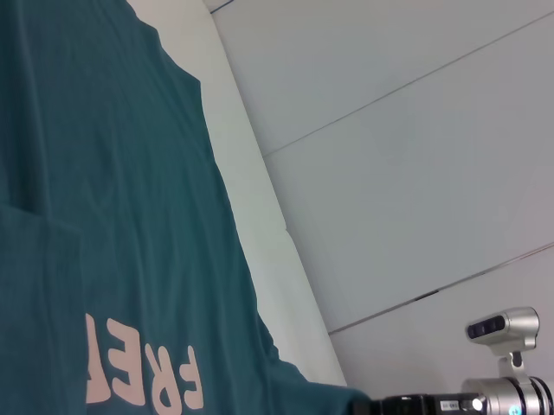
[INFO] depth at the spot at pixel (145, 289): 0.392 meters
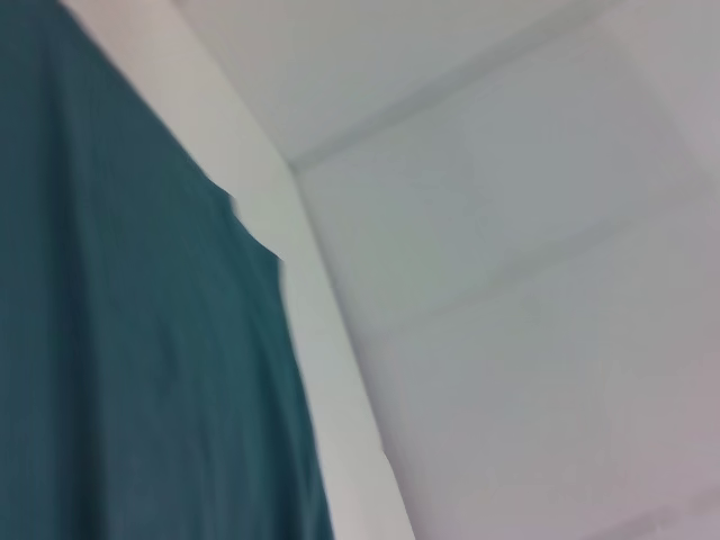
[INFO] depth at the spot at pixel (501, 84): 1.187 meters
